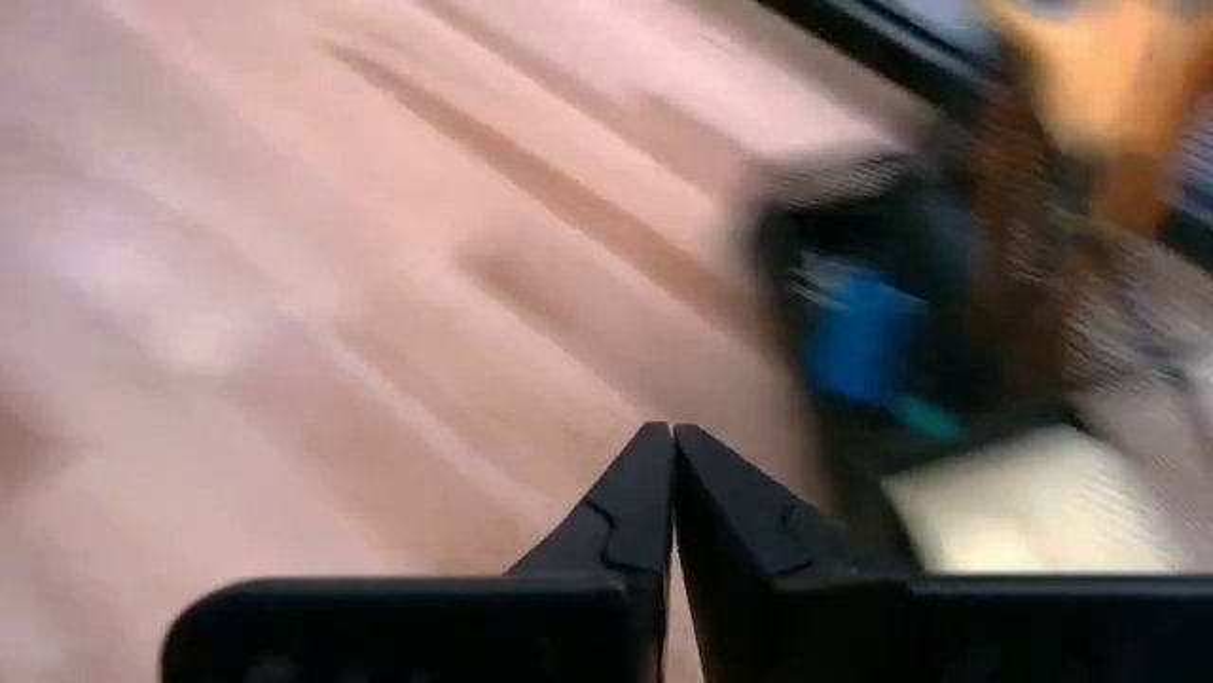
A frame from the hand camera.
**check: width of the blue eraser seen at <869, 323> < 1.5 cm?**
no

